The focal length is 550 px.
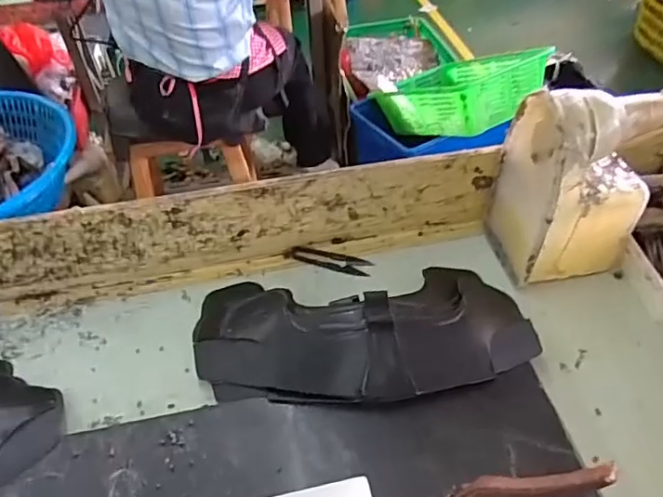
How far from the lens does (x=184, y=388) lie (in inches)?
21.40

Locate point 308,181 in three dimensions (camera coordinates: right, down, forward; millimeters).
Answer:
(-26, -74, 606)

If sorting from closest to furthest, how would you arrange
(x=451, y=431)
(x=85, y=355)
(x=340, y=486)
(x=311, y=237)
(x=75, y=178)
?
(x=340, y=486) → (x=451, y=431) → (x=85, y=355) → (x=311, y=237) → (x=75, y=178)

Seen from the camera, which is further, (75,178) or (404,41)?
(404,41)

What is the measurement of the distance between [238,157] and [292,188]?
0.824 m

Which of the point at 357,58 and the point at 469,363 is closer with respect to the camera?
the point at 469,363

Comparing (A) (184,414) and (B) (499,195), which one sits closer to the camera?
(A) (184,414)

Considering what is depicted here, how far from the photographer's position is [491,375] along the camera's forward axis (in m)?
0.494

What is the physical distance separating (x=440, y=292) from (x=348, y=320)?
0.104 meters

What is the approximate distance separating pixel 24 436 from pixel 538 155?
0.552 m

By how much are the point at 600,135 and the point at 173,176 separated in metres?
1.752

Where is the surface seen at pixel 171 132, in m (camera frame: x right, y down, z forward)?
(-0.352, -0.256, 1.212)

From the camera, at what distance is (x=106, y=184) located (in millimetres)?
1852

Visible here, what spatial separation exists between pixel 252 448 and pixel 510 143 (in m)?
0.408

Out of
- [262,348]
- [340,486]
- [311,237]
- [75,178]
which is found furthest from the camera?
[75,178]

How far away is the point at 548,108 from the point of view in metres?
0.518

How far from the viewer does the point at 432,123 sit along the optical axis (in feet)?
4.378

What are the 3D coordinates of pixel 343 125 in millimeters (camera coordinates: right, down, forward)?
(41, -418, 1874)

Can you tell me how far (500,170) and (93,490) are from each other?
0.518 metres

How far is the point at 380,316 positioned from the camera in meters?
0.507

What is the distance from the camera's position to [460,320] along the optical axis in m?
0.530

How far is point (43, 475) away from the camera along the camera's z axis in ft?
1.499

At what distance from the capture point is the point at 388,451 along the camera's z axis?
46.0cm
